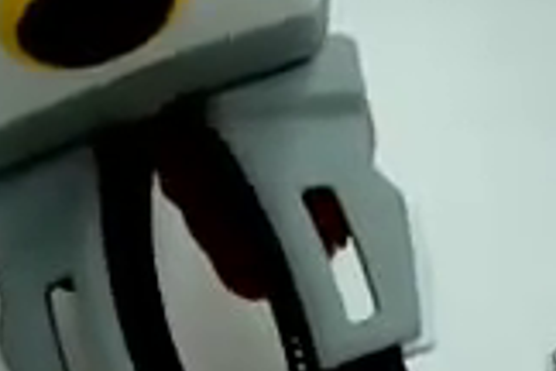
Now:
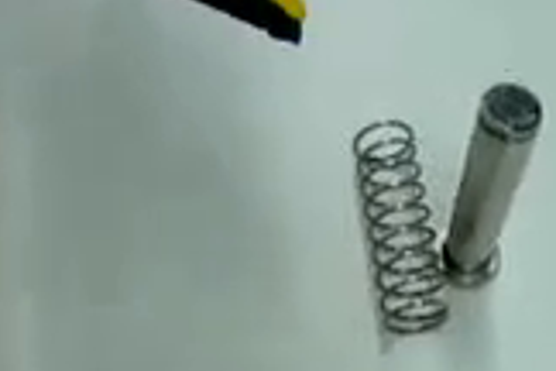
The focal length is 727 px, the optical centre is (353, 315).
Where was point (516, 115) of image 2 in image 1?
out of view
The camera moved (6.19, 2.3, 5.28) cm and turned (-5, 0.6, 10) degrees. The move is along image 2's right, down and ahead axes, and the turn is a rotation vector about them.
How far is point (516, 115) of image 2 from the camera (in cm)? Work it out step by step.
Match in image 1: out of view, so can't triangulate
Depth ~ 12.2 cm
